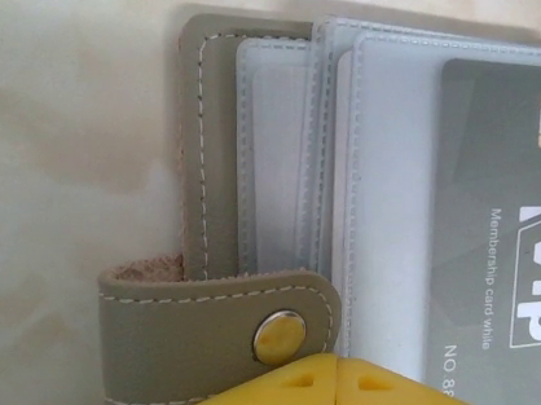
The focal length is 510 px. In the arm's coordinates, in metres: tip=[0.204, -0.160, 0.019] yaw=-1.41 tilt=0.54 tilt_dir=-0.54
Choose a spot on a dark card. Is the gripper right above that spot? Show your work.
Dark card: at (536, 232)
Going straight down, the gripper lands at: (318, 364)
Offset right in the picture ≈ 0.045 m
Offset up in the picture ≈ 0.026 m
Picture right, in the arm's axes = (cos(yaw), sin(yaw)) = (cos(-1.41), sin(-1.41)) = (0.160, -0.987)
Picture up, in the arm's axes = (-sin(yaw), cos(yaw)) = (0.987, 0.160)
Move = offset right × picture right + offset up × picture up = 0.045 × (0.160, -0.987) + 0.026 × (0.987, 0.160) = (0.033, -0.040) m
New position = tip + move = (0.204, -0.160) + (0.033, -0.040) = (0.237, -0.200) m
Distance to move = √(0.033² + (-0.040)²) = 0.052 m
Lined up (within 0.02 m)? 0.052 ≥ 0.02, so no
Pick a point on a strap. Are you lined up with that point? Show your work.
Strap: at (187, 335)
Going straight down, the gripper lands at: (318, 364)
Offset right in the picture ≈ -0.026 m
Offset up in the picture ≈ 0.014 m
Picture right, in the arm's axes = (cos(yaw), sin(yaw)) = (cos(-1.41), sin(-1.41)) = (0.160, -0.987)
Picture up, in the arm's axes = (-sin(yaw), cos(yaw)) = (0.987, 0.160)
Move = offset right × picture right + offset up × picture up = -0.026 × (0.160, -0.987) + 0.014 × (0.987, 0.160) = (0.010, 0.028) m
New position = tip + move = (0.204, -0.160) + (0.010, 0.028) = (0.214, -0.132) m
Distance to move = √(0.010² + 0.028²) = 0.030 m
Lined up (within 0.02 m)? 0.030 ≥ 0.02, so no
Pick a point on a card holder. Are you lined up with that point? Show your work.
Card holder: at (219, 141)
Going straight down, the gripper lands at: (318, 364)
Offset right in the picture ≈ -0.019 m
Offset up in the picture ≈ 0.045 m
Picture right, in the arm's axes = (cos(yaw), sin(yaw)) = (cos(-1.41), sin(-1.41)) = (0.160, -0.987)
Picture up, in the arm's axes = (-sin(yaw), cos(yaw)) = (0.987, 0.160)
Move = offset right × picture right + offset up × picture up = -0.019 × (0.160, -0.987) + 0.045 × (0.987, 0.160) = (0.041, 0.026) m
New position = tip + move = (0.204, -0.160) + (0.041, 0.026) = (0.245, -0.134) m
Distance to move = √(0.041² + 0.026²) = 0.049 m
Lined up (within 0.02 m)? 0.049 ≥ 0.02, so no
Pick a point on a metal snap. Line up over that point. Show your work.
Metal snap: at (278, 338)
Going straight down, the gripper lands at: (318, 364)
Offset right in the picture ≈ -0.012 m
Offset up in the picture ≈ 0.012 m
Picture right, in the arm's axes = (cos(yaw), sin(yaw)) = (cos(-1.41), sin(-1.41)) = (0.160, -0.987)
Picture up, in the arm's axes = (-sin(yaw), cos(yaw)) = (0.987, 0.160)
Move = offset right × picture right + offset up × picture up = -0.012 × (0.160, -0.987) + 0.012 × (0.987, 0.160) = (0.010, 0.014) m
New position = tip + move = (0.204, -0.160) + (0.010, 0.014) = (0.214, -0.146) m
Distance to move = √(0.010² + 0.014²) = 0.017 m
Lined up before moving (within 0.02 m)? 0.017 < 0.02, so yes
